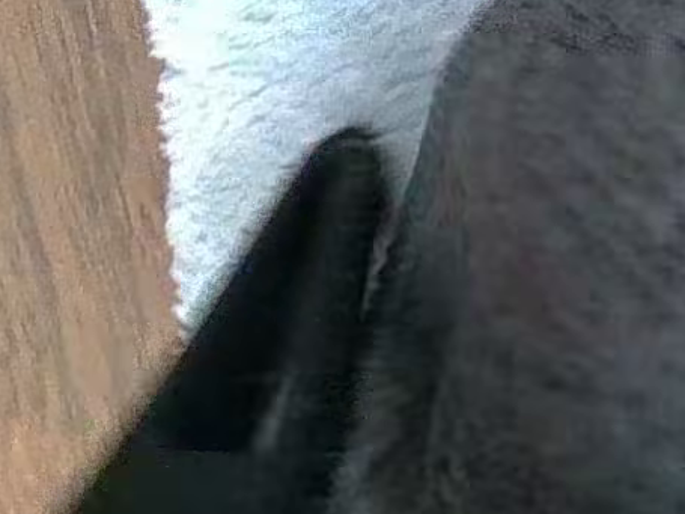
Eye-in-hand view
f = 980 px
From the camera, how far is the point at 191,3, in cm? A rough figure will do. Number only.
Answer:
12
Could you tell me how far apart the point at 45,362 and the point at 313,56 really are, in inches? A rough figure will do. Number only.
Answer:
4
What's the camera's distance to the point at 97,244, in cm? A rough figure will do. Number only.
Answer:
16
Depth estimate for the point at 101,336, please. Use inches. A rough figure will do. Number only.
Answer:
7
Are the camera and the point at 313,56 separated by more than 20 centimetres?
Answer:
no
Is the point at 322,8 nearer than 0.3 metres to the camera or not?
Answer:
yes
